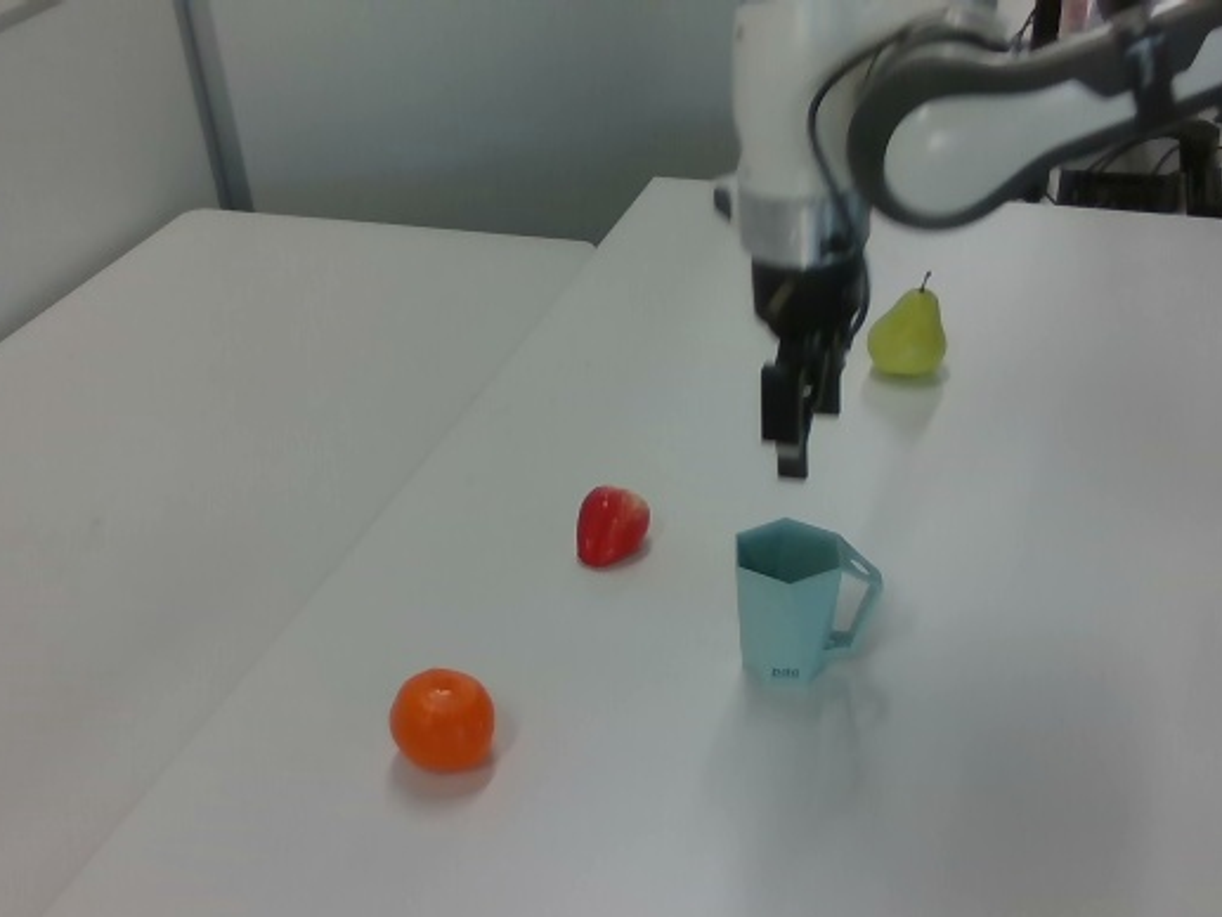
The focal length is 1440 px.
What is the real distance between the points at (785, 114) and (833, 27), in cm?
5.7
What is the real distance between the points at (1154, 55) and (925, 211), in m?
0.140
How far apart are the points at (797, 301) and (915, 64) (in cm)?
19.8
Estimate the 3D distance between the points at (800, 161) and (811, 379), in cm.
16.4
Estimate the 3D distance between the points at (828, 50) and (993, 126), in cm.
12.8
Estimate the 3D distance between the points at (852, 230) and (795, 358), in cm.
9.6
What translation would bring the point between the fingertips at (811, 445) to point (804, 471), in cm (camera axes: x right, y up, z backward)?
-1.3, -2.2, 4.4
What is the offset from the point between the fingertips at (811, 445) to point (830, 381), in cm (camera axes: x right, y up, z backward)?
1.6, 4.9, -1.1
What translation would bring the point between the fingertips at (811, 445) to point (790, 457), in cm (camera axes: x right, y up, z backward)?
-2.4, -1.3, 5.6
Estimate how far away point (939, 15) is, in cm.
85.8
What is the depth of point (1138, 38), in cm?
76.3
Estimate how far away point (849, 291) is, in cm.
97.6
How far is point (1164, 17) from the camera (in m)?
0.760
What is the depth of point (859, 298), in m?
0.990
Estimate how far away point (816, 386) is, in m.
1.009
